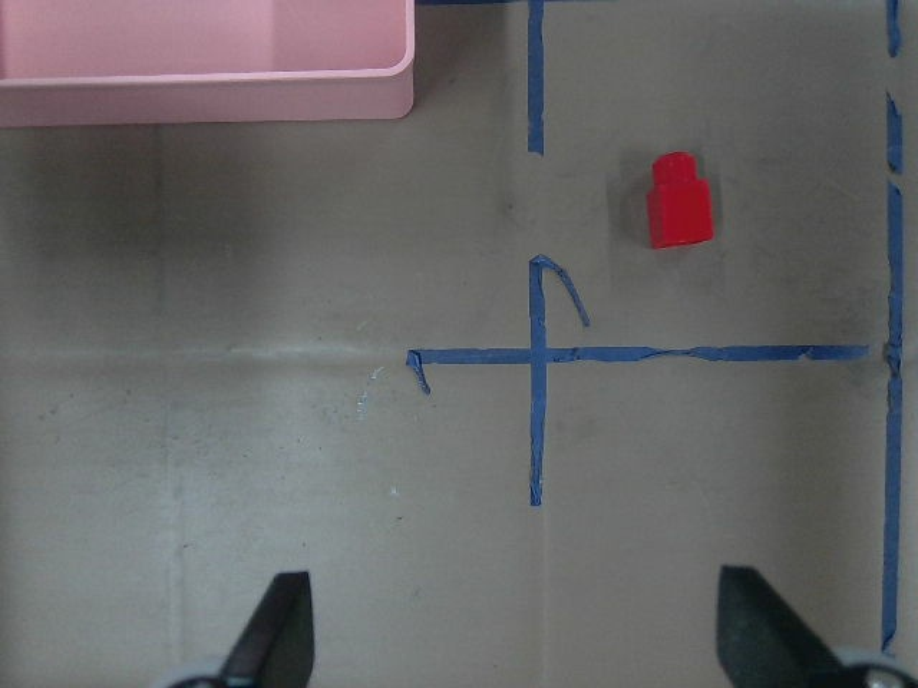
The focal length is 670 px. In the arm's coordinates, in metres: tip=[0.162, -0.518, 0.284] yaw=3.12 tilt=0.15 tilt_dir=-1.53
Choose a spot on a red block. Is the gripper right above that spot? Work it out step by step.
Red block: pixel (680, 208)
Where the gripper would land: (486, 444)
Offset right in the image ≈ 0.123 m
Offset up in the image ≈ 0.148 m
Image right, in the arm's axes = (cos(yaw), sin(yaw)) = (cos(3.12), sin(3.12)) = (-1.000, 0.022)
Image up, in the arm's axes = (-sin(yaw), cos(yaw)) = (-0.022, -1.000)
Move = offset right × image right + offset up × image up = 0.123 × (-1.000, 0.022) + 0.148 × (-0.022, -1.000) = (-0.126, -0.145) m
Target = tip + move = (0.162, -0.518) + (-0.126, -0.145) = (0.036, -0.663) m
Distance to move = √((-0.126)² + (-0.145)²) = 0.192 m
Lined up (within 0.02 m)? 0.192 ≥ 0.02, so no
